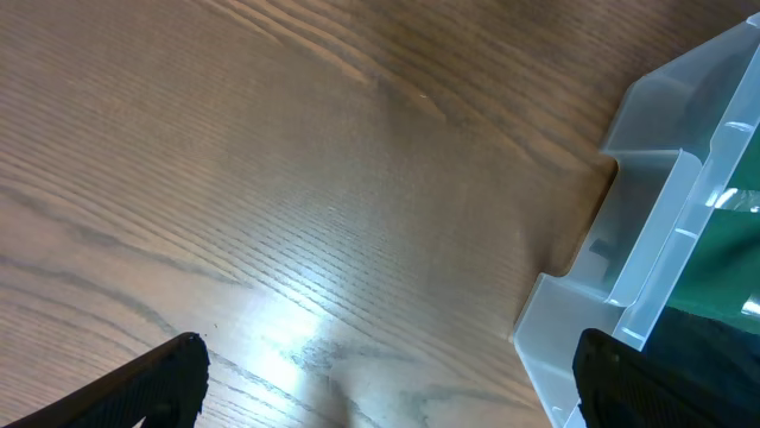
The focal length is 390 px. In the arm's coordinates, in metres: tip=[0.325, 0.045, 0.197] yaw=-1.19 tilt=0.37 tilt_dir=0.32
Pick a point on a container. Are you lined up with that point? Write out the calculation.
Container: at (686, 119)
Going straight down, the gripper lands at: (374, 235)
Offset right in the image ≈ 0.186 m
Offset up in the image ≈ 0.081 m
Image right, in the arm's axes = (cos(yaw), sin(yaw)) = (cos(-1.19), sin(-1.19)) = (0.372, -0.928)
Image up, in the arm's axes = (-sin(yaw), cos(yaw)) = (0.928, 0.372)
Move = offset right · image right + offset up · image up = 0.186 · (0.372, -0.928) + 0.081 · (0.928, 0.372) = (0.144, -0.142) m
Goal = tip + move = (0.325, 0.045) + (0.144, -0.142) = (0.469, -0.097) m
Length of the move = √(0.144² + (-0.142)²) = 0.202 m
Lined up (within 0.02 m)? 0.202 ≥ 0.02, so no
